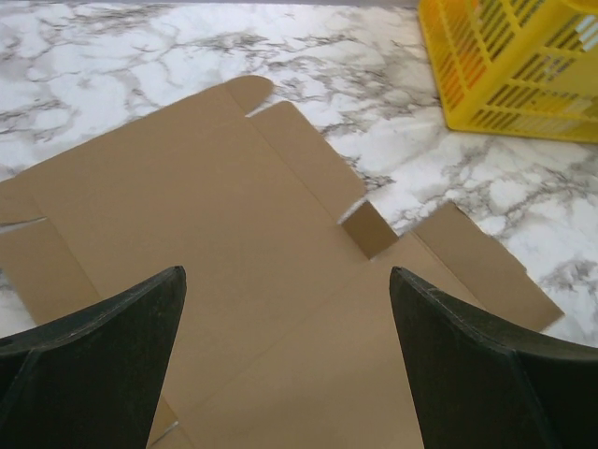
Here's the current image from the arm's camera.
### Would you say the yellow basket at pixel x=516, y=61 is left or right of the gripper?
right

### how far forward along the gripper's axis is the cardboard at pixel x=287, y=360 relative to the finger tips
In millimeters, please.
53

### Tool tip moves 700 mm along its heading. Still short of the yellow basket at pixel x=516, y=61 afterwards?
no

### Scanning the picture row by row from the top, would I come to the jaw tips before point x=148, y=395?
yes

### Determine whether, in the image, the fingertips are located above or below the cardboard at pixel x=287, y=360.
above

